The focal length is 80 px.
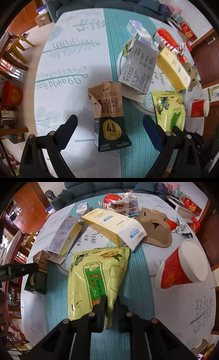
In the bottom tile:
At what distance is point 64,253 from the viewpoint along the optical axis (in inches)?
6.69

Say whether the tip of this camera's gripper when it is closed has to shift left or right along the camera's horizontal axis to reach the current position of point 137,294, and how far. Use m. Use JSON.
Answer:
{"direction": "right", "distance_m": 0.044}

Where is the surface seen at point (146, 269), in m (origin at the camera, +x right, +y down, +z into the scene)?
(0.065, -0.012, 0.139)

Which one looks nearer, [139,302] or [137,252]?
[139,302]

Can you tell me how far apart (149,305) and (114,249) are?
11.1cm

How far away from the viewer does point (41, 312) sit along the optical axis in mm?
143

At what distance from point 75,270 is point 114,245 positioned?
9.3 centimetres

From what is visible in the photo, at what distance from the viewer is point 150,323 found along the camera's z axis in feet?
0.207

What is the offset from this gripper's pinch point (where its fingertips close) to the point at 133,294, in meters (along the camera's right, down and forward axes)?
(0.038, -0.007, 0.001)

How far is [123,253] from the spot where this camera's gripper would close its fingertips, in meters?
0.079

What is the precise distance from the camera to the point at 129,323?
0.224 ft

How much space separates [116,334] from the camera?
0.373 feet

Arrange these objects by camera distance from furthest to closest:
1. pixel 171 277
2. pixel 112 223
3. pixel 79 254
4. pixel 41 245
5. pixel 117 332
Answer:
pixel 41 245 → pixel 79 254 → pixel 112 223 → pixel 117 332 → pixel 171 277

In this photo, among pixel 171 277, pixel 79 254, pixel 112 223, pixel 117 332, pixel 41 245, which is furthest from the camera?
pixel 41 245

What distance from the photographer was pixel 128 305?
0.414ft

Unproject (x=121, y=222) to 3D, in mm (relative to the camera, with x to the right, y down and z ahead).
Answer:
(23, -99, 131)

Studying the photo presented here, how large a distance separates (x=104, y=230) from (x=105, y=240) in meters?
0.024

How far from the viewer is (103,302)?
10.4 cm

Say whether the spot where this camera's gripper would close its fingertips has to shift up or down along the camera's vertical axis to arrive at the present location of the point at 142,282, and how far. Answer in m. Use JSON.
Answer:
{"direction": "up", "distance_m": 0.026}

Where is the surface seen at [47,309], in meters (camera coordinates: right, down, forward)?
(-0.143, 0.076, 0.143)

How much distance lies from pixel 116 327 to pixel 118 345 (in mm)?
38

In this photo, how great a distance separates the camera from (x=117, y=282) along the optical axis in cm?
11.5

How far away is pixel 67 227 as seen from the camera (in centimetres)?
16.4

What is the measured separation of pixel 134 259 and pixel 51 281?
7.36 inches

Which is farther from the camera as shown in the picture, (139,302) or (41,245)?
(41,245)

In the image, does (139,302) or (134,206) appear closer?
(139,302)

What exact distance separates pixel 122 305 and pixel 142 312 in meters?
0.049
